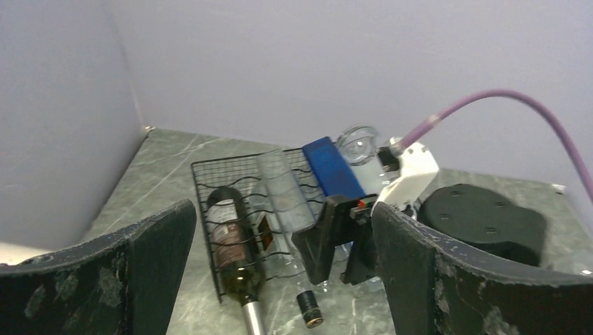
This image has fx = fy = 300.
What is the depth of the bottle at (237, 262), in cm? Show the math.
Real span: about 6.9 cm
Opposite edges: (218, 267), (259, 257)
Span in the image = sqrt((259 - 218)^2 + (267 - 257)^2) = 42 px
Depth = focal length * real span / span in the image = 300 * 6.9 / 42 = 49.3 cm
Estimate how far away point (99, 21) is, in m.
0.564
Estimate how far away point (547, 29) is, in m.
0.573
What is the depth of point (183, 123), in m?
0.786
